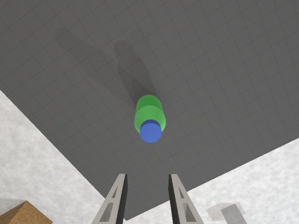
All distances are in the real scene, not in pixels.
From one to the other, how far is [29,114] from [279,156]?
1.722 metres

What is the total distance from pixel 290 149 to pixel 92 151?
162.8cm

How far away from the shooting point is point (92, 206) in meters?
1.519

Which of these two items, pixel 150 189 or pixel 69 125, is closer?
pixel 69 125

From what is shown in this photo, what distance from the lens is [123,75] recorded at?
31.5 cm

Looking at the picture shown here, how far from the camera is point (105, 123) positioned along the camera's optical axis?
34.8 centimetres

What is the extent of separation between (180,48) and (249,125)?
0.723 feet

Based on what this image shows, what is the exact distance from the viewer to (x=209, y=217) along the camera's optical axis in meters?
1.609

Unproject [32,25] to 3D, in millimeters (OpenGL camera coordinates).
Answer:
(-196, 145, -283)

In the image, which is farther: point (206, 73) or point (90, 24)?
point (206, 73)

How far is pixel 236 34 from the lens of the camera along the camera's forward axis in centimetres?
29.5

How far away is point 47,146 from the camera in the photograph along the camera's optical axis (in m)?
1.295

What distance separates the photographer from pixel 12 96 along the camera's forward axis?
1.061 ft

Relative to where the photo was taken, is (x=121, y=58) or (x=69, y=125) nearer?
(x=121, y=58)

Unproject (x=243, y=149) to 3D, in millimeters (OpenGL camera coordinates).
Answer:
(211, -84, -378)

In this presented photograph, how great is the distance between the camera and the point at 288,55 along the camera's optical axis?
31.0 cm

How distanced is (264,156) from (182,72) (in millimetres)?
1453

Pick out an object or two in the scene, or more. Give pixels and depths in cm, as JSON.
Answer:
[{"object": "bottle", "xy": [149, 118], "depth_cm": 24.0}]
